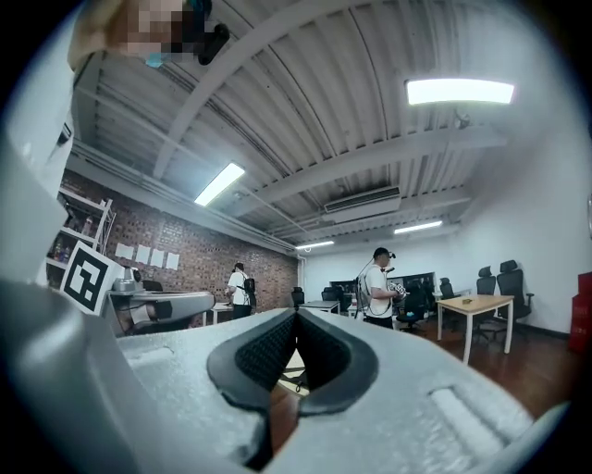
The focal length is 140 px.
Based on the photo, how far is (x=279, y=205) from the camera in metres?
3.229

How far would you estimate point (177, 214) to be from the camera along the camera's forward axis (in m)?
2.269

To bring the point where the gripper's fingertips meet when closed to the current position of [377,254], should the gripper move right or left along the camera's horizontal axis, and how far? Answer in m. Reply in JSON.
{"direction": "right", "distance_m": 1.047}

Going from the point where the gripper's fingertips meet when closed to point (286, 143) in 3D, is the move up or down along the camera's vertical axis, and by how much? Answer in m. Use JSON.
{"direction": "up", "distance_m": 1.373}

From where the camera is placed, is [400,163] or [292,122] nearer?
[292,122]

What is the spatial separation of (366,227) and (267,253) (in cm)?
343.3

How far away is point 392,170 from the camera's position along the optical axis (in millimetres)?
2032

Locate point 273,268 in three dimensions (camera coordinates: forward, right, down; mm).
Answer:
(4633, -814, 985)

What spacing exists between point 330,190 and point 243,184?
1.712 m

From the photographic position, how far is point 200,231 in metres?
2.728

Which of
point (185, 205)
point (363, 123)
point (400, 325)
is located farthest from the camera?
point (400, 325)

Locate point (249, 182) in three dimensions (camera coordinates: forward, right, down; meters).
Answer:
(2.457, -0.908, -1.060)

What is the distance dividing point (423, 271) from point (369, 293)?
3.827 m

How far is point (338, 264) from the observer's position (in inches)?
193.92

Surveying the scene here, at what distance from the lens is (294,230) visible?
4.071 meters

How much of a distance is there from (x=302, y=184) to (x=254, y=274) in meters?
2.901

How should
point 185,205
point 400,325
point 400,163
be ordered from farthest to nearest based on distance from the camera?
point 400,325 > point 185,205 > point 400,163

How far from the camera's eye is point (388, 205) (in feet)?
8.140

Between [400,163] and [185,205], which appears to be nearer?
[400,163]

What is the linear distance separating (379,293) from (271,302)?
3.673 meters

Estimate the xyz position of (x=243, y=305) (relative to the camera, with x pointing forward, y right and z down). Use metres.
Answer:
(2.147, -0.905, 1.115)

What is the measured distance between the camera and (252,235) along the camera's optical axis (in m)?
4.039

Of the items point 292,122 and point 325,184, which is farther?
point 325,184

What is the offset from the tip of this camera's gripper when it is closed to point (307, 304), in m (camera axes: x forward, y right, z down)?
(3.534, 0.287, 1.743)

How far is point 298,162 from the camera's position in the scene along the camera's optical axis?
6.695ft

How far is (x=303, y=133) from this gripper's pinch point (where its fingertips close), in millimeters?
2027

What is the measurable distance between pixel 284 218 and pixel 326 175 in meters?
2.043
